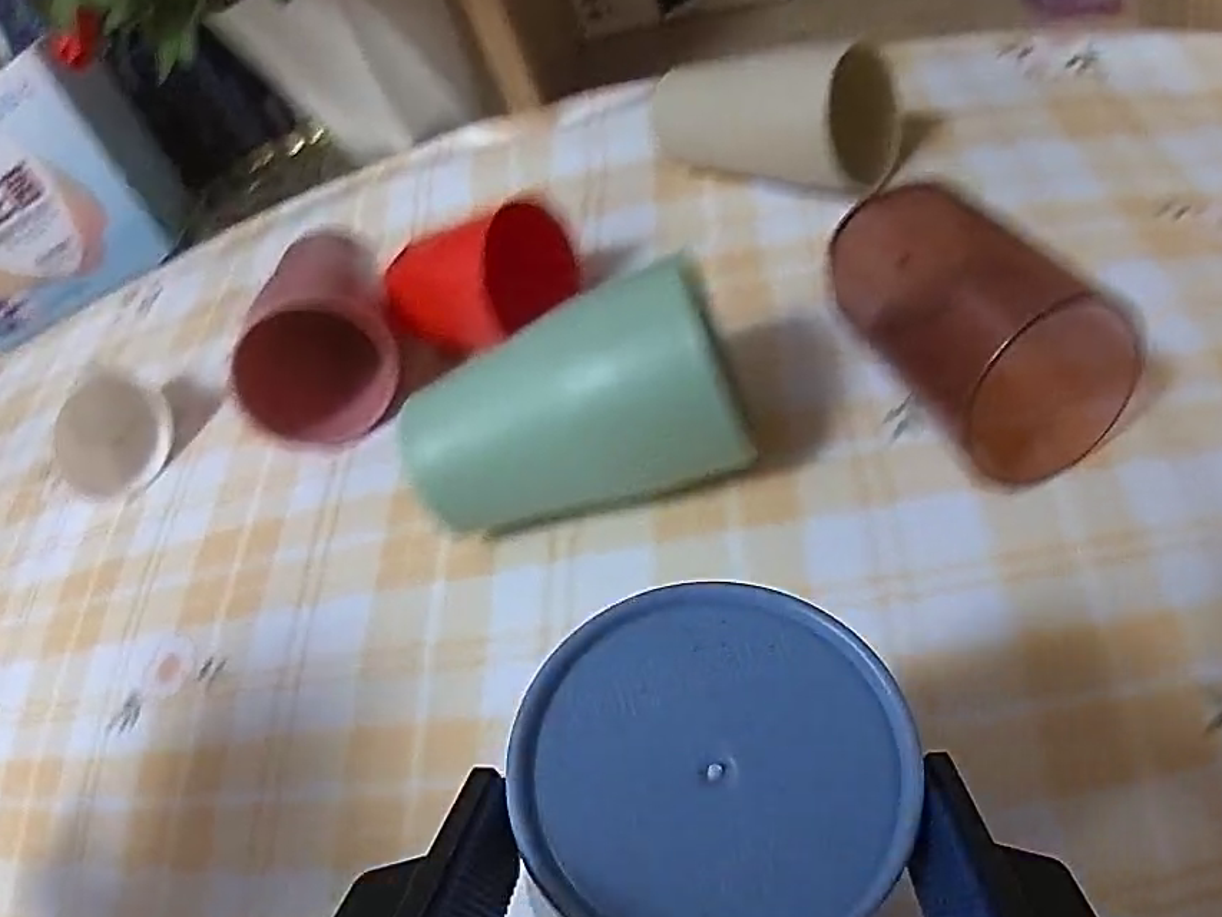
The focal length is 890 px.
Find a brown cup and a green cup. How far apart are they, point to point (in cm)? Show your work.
Brown cup: pixel (1025, 363), depth: about 22.9 cm
Green cup: pixel (612, 401), depth: about 25.2 cm
Difference across the image: about 11.6 cm
Depth difference = 25.2 - 22.9 = 2.3 cm
Straight-line distance = sqrt(difference across the image^2 + depth difference^2) = sqrt(11.6^2 + 2.3^2) = 11.8 cm
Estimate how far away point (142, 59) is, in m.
0.56
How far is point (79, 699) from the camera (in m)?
0.31
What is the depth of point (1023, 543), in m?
0.26
